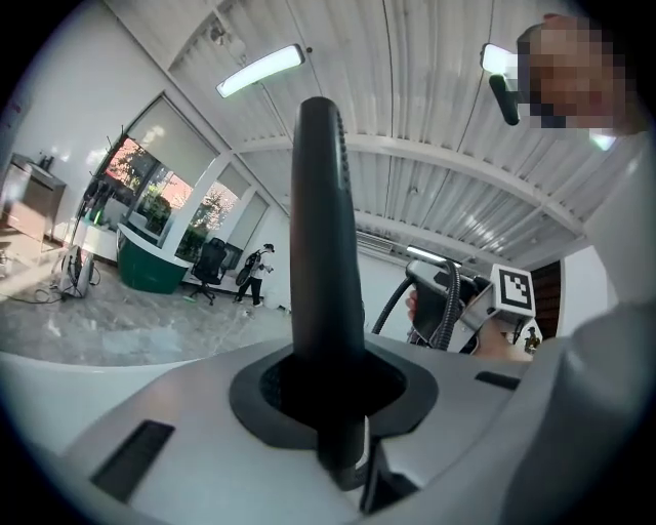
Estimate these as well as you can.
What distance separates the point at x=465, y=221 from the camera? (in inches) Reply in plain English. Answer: From the lens, the point at x=465, y=221 is about 77.8 in away.
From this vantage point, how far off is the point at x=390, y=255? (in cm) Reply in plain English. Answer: The camera sees the point at x=390, y=255 at a depth of 402.3 cm.
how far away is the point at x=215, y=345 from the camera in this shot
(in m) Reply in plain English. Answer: From the viewpoint of this photo, the point at x=215, y=345 is 1.501 m away.
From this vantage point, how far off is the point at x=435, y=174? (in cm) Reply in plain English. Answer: The point at x=435, y=174 has a depth from the camera of 159.0 cm.
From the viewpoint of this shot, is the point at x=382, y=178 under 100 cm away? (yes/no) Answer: No
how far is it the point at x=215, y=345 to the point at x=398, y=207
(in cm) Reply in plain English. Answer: Measured point to point, the point at x=215, y=345 and the point at x=398, y=207 are 341.6 cm apart.
